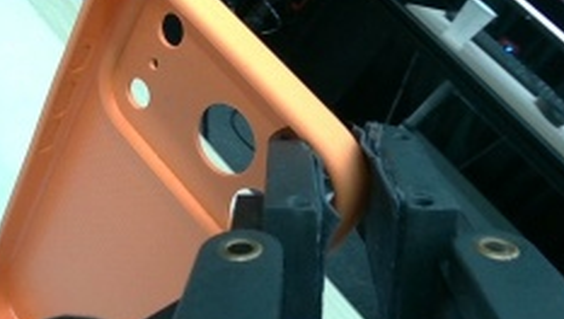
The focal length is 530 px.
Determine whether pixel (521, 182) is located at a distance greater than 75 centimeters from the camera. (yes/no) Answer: Yes
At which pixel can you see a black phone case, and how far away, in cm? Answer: No black phone case in this image
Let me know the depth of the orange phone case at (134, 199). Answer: ~13 centimeters
